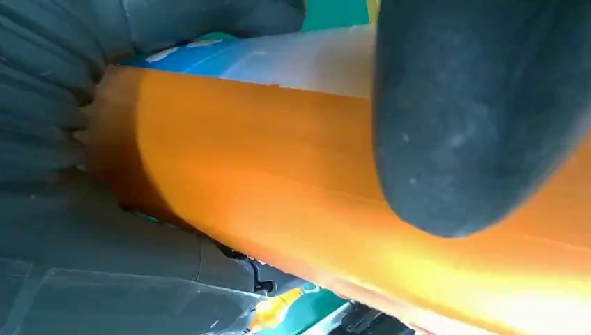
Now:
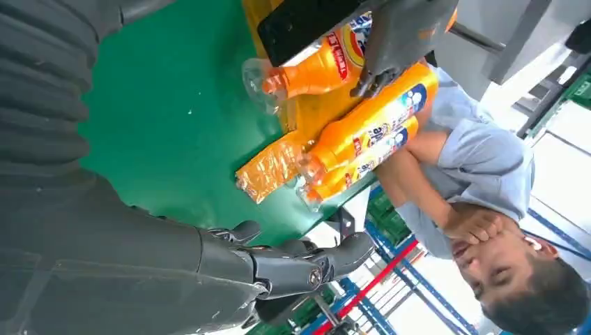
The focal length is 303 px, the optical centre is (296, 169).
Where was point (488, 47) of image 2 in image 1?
out of view
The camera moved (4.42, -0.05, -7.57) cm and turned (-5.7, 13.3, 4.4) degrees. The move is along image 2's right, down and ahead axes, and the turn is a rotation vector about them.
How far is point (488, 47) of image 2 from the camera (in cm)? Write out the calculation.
Same point in image 1: out of view, so can't triangulate
Estimated depth ≈ 95.8 cm
